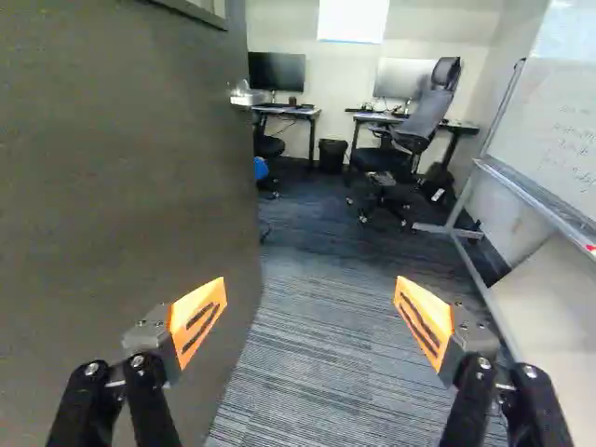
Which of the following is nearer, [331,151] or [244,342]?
[244,342]

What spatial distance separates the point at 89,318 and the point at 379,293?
1304 mm

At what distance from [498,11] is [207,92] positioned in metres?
3.117

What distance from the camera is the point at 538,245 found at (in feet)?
4.136

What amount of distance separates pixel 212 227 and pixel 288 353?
2.424 feet

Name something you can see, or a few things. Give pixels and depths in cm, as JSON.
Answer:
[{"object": "black bin", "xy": [331, 156], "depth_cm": 288.1}, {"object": "scribbled-on whiteboard", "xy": [553, 122], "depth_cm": 95.2}, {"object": "office chair", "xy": [430, 112], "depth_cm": 166.2}]

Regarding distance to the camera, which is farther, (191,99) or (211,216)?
(211,216)

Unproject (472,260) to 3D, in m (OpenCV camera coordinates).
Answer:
(1.241, 0.205, 1.645)

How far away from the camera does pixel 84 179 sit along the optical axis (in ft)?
0.863

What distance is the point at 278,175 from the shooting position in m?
2.814

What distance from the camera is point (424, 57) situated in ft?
7.570

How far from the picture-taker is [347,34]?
91.94 inches

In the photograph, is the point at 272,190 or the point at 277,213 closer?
the point at 277,213

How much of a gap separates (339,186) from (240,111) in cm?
204.0

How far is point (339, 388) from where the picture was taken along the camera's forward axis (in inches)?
36.18

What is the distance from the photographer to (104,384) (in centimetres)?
9.8

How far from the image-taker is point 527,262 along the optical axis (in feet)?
3.835

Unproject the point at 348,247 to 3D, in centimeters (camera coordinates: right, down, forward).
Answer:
(32.3, 11.0, 169.5)
